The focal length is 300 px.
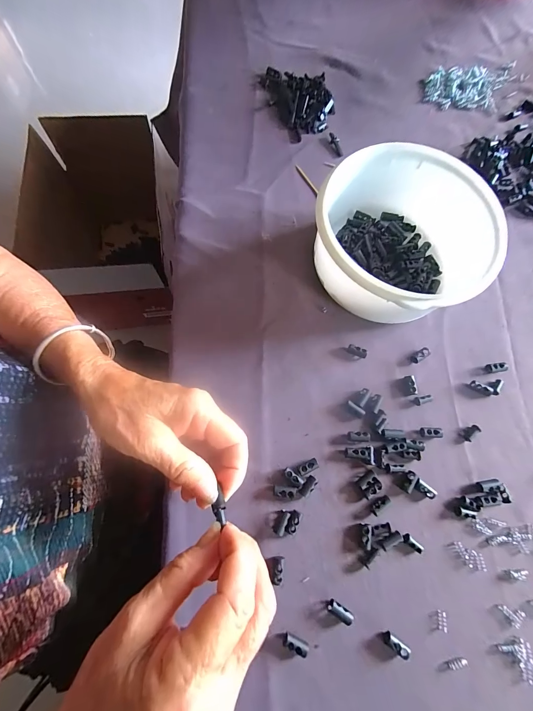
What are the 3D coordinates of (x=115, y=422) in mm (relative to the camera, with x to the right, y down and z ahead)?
(-96, 42, 191)

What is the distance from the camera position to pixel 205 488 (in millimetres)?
195

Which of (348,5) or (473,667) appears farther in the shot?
(348,5)

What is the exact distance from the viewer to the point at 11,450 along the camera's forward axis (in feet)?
0.698

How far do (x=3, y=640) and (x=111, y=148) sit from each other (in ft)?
2.808

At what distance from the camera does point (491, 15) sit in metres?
0.444

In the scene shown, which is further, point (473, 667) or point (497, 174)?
point (497, 174)

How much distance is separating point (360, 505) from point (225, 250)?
0.278 meters

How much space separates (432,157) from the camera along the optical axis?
0.281 metres

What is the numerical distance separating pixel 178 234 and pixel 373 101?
315mm

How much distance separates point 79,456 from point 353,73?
0.567m

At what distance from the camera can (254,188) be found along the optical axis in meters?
0.350

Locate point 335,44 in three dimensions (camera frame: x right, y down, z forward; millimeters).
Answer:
(94, -425, 414)

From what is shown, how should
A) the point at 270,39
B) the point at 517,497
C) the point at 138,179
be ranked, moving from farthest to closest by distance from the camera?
the point at 138,179 > the point at 270,39 > the point at 517,497

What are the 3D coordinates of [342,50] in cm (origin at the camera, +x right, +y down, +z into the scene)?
(10.2, -41.1, 41.0)

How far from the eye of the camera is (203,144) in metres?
0.362

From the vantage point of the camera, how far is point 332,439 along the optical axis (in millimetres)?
275

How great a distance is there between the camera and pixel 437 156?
279 millimetres

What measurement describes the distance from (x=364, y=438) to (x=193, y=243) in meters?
0.259

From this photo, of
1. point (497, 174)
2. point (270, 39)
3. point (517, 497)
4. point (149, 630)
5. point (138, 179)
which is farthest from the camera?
point (138, 179)

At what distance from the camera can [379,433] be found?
274 millimetres

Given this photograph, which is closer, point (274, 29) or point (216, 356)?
point (216, 356)

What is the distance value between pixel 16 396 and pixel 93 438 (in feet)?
0.263
